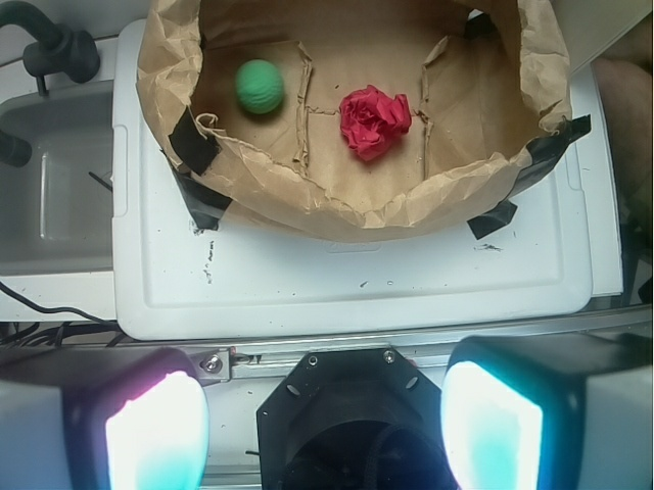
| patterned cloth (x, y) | not in frame |
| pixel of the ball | column 260, row 87 |
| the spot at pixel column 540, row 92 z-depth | 194 mm |
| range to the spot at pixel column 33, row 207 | 316 mm |
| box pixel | column 337, row 213 |
